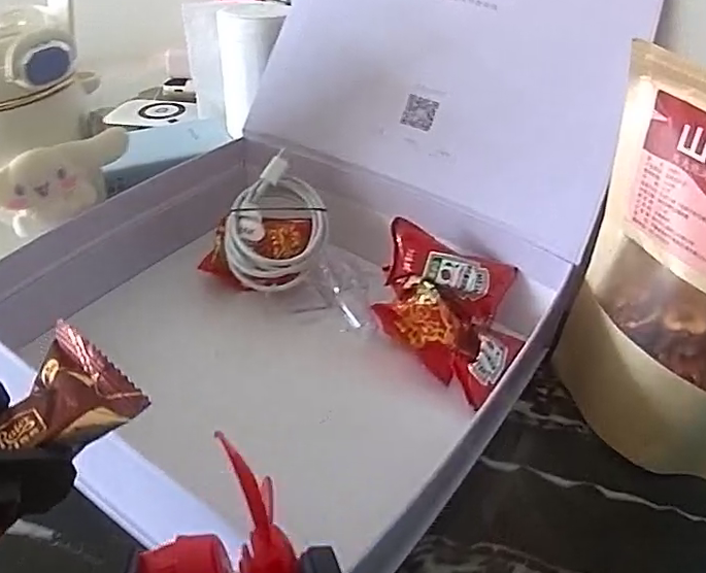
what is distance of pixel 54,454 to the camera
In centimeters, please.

13.7 centimeters

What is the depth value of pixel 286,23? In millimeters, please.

385 millimeters

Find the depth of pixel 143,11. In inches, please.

22.7 inches

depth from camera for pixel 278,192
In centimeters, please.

35.3 centimeters

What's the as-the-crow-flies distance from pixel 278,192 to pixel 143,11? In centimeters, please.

35.7 centimeters

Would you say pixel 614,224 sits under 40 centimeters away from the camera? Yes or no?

yes

